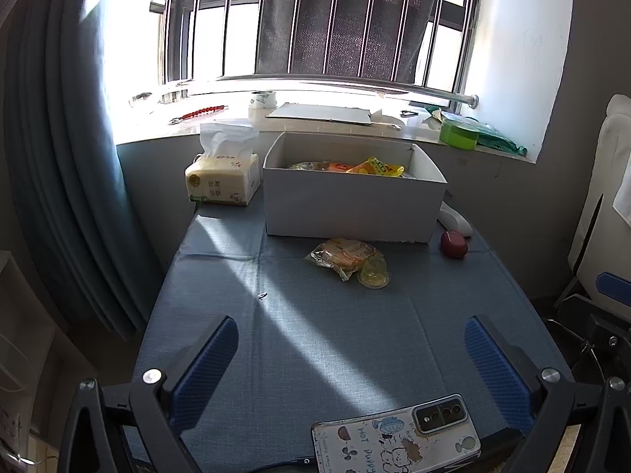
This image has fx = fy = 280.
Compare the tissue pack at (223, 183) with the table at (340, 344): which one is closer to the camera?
The table
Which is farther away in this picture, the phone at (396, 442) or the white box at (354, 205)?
The white box
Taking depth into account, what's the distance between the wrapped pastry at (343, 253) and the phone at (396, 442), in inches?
10.2 in
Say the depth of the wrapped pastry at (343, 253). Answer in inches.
15.5 in
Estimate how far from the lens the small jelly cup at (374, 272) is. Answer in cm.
39.2 cm
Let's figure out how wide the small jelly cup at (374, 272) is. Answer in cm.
4.7 cm
